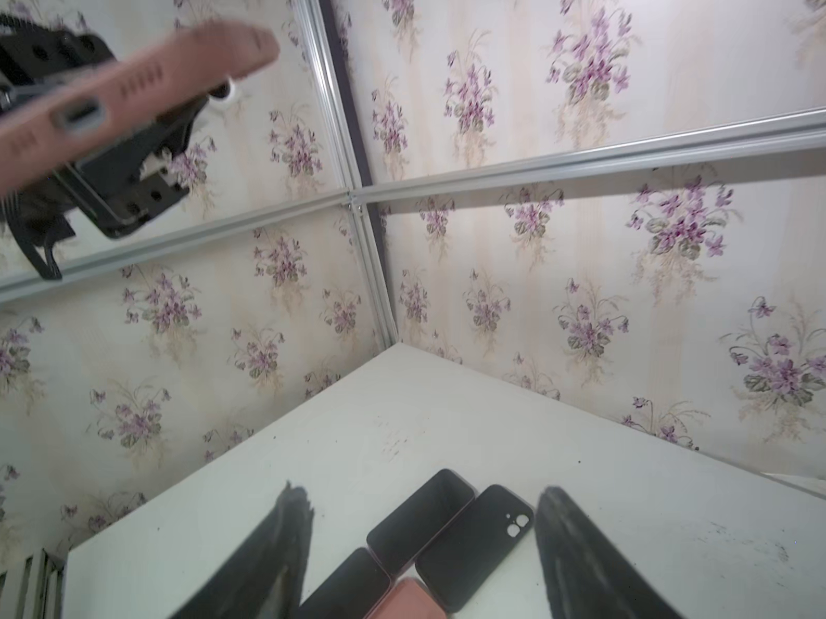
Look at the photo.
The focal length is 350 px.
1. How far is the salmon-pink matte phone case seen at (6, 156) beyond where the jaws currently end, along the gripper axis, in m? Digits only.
0.022
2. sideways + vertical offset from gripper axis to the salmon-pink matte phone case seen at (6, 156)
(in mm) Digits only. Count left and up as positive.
[+90, +80]
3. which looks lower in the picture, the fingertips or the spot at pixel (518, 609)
the spot at pixel (518, 609)
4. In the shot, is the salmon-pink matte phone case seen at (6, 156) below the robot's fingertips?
no
